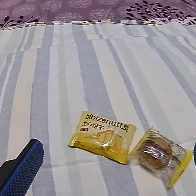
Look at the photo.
**Which is nearer to the camera, would you say: the purple cover seen at (70,1) or the yellow packet seen at (102,137)?**
Pretty sure it's the yellow packet.

**please estimate depth for the point at (65,9)
Give it in centimeters.**
I'd estimate 63.5 cm.

**If you measured straight from the point at (7,19) to the purple cover seen at (70,1) with a ruler, what would you get (centimeters)?**
Roughly 26.1 cm.

